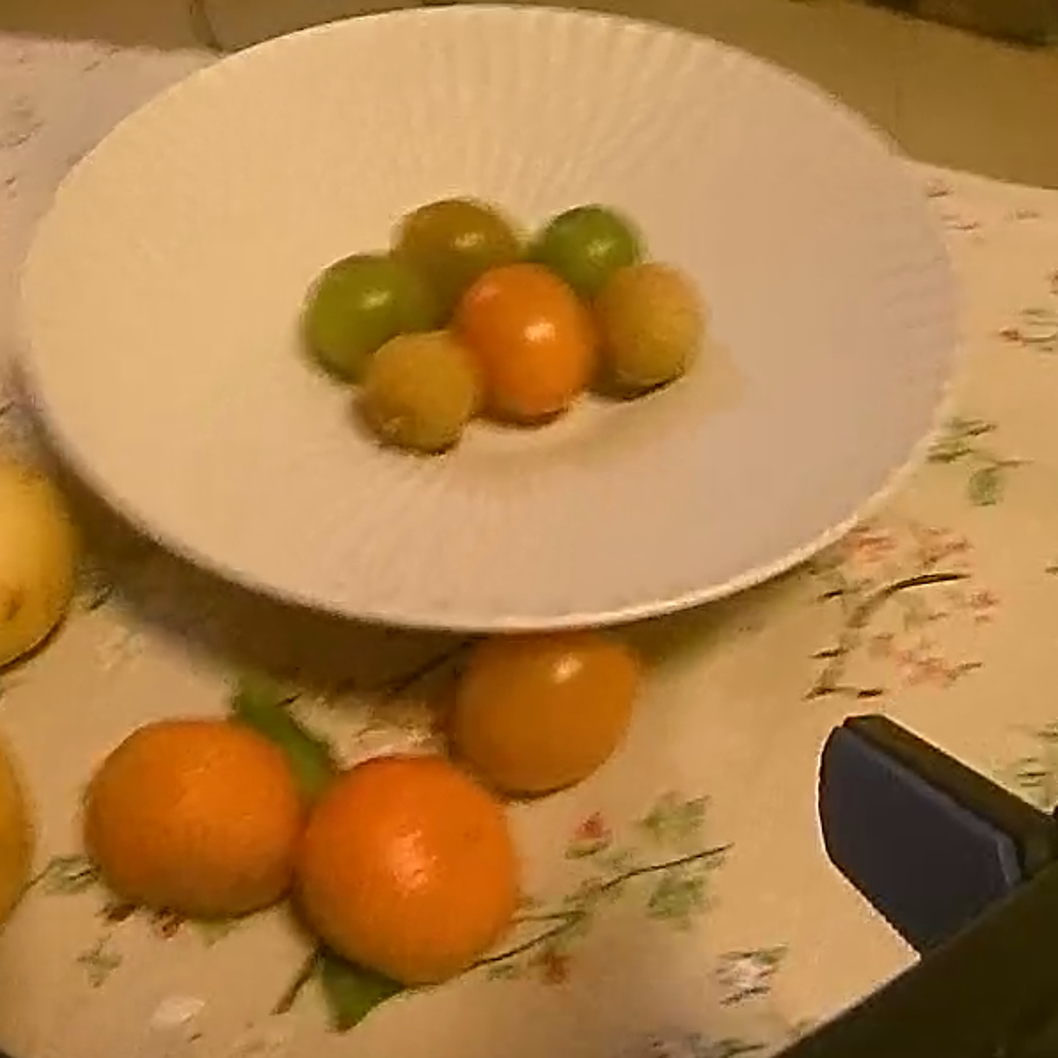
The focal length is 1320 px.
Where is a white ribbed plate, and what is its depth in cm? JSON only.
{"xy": [192, 499], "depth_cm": 24.7}
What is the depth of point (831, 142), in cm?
31.7
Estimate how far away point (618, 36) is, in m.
0.35
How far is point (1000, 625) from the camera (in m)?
0.25
